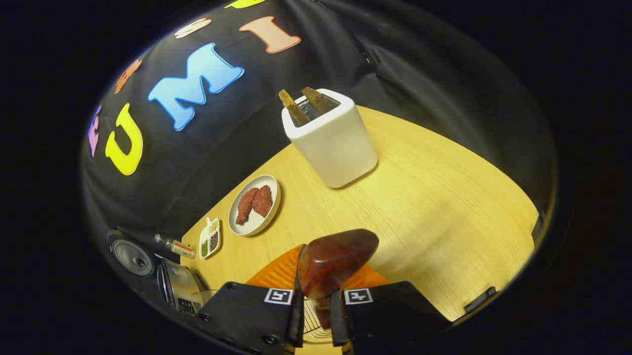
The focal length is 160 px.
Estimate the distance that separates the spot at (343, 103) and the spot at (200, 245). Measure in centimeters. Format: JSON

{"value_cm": 70.1}

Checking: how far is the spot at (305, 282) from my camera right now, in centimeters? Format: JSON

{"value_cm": 7.0}

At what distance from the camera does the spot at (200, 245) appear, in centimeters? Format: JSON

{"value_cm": 44.9}

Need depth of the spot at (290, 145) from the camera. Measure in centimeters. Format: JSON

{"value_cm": 55.0}

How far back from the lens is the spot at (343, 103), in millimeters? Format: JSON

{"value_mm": 210}

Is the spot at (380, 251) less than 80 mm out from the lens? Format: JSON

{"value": false}

